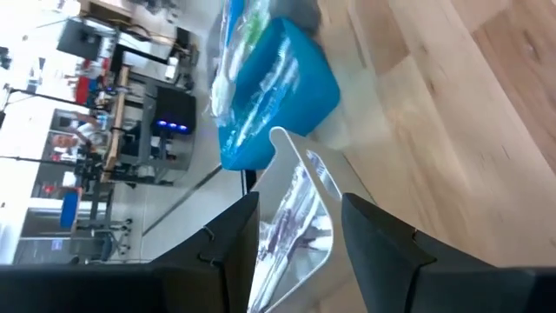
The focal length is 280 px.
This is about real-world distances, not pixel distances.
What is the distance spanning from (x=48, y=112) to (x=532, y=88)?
452.4 centimetres

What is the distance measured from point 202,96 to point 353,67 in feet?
11.075

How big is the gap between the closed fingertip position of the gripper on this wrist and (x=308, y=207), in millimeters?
188

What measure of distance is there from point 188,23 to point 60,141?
2.432 meters

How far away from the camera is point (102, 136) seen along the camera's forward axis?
10.644 feet

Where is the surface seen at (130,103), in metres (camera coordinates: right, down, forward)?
(-1.889, -0.697, 3.538)

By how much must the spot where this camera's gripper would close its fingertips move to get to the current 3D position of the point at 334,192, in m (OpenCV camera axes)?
(0.036, 0.009, 0.129)

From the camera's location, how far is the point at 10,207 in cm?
333.1

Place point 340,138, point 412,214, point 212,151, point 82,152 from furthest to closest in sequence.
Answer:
point 82,152 > point 212,151 > point 340,138 > point 412,214

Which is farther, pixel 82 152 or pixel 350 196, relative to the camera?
pixel 82 152

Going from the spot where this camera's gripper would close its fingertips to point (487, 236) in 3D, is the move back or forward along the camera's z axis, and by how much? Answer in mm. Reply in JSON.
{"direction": "forward", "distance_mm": 80}

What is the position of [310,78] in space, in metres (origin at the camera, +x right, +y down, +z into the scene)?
(0.032, -0.085, 0.298)

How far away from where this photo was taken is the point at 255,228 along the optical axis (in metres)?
0.096

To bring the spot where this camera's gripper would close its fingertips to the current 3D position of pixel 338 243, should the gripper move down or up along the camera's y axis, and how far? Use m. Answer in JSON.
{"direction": "down", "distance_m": 0.042}

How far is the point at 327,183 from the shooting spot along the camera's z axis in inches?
10.03

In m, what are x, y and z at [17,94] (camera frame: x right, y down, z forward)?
(-3.119, -0.768, 3.310)

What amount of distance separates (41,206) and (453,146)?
4.593 meters

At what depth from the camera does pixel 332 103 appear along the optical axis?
32.8 centimetres

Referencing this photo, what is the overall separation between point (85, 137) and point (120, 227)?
1543 millimetres

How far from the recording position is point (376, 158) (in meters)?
0.275

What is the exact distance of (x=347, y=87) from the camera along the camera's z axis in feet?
1.059

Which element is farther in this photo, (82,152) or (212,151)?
(82,152)

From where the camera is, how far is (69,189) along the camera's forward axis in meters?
3.651

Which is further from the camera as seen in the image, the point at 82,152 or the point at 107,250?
the point at 107,250

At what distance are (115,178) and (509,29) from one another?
3.816 m

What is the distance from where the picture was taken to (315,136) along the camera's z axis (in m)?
0.354

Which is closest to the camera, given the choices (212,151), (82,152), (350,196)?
(350,196)
